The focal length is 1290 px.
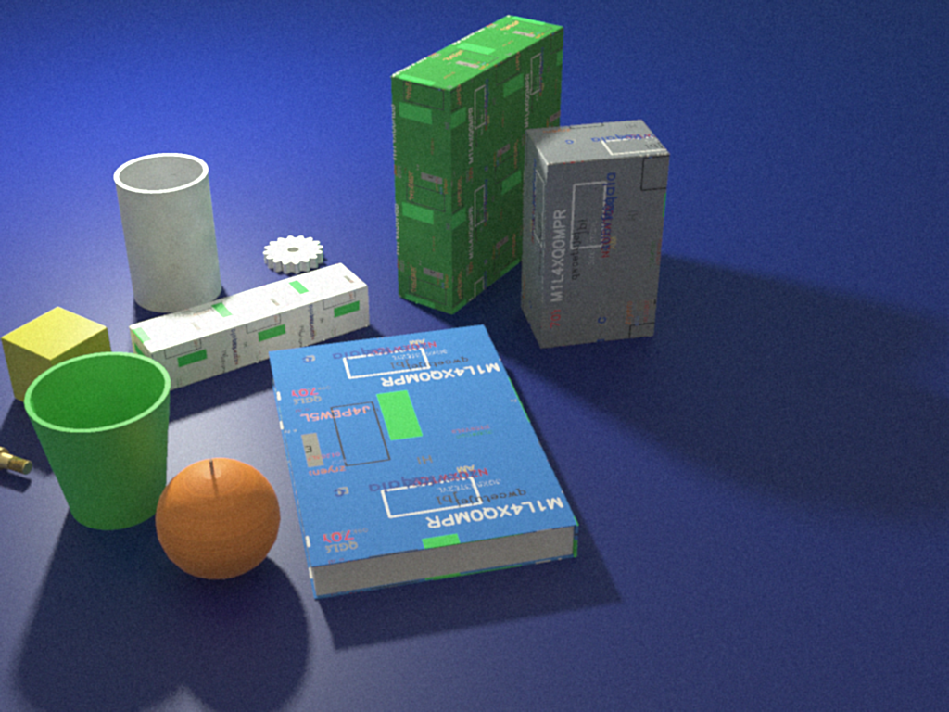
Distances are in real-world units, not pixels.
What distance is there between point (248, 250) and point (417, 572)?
0.461 m

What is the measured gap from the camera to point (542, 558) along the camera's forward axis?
817 millimetres

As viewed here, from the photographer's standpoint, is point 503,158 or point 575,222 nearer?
point 575,222

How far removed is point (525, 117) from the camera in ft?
3.521

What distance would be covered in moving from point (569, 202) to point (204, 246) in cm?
30.8

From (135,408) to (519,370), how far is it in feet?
0.965

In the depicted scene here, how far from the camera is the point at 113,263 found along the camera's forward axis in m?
1.141

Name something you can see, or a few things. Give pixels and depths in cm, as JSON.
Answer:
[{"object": "box", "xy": [592, 231], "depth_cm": 97.7}, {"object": "book", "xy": [414, 462], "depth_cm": 85.8}]

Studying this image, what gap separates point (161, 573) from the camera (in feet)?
2.645

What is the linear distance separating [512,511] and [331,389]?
0.185 m

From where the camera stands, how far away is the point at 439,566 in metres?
0.800

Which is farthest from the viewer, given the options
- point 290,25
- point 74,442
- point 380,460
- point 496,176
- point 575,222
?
point 290,25

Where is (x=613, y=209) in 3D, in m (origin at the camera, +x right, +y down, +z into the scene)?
(0.104, -0.110, 0.970)

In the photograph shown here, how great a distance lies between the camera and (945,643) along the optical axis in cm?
75.7

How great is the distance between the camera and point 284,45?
1.613 m

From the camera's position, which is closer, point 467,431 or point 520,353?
point 467,431

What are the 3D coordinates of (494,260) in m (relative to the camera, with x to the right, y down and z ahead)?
(0.017, -0.082, 1.102)

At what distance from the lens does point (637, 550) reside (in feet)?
2.708
